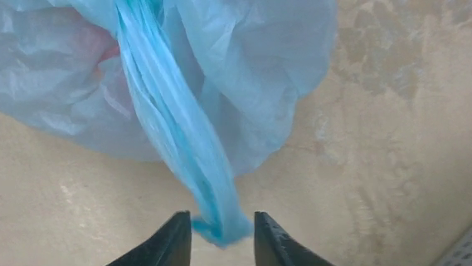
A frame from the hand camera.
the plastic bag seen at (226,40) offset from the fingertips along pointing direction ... 1.9 inches
